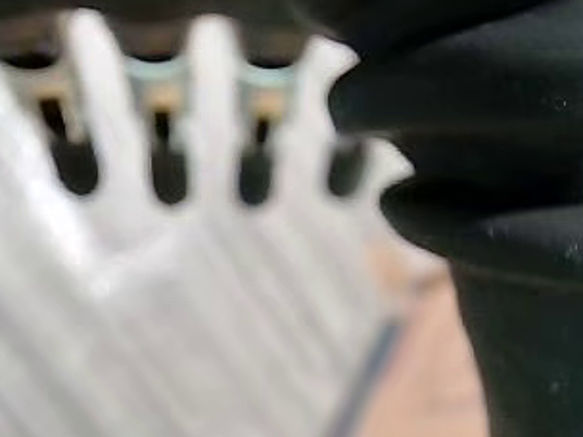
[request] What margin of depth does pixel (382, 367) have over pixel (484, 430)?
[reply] Estimated 25.3 centimeters.
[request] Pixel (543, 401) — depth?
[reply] Pixel (543, 401) sits about 6.6 centimeters away.
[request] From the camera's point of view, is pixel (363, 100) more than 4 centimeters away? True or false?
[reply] True
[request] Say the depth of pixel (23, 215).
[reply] It's 63.5 centimeters away.
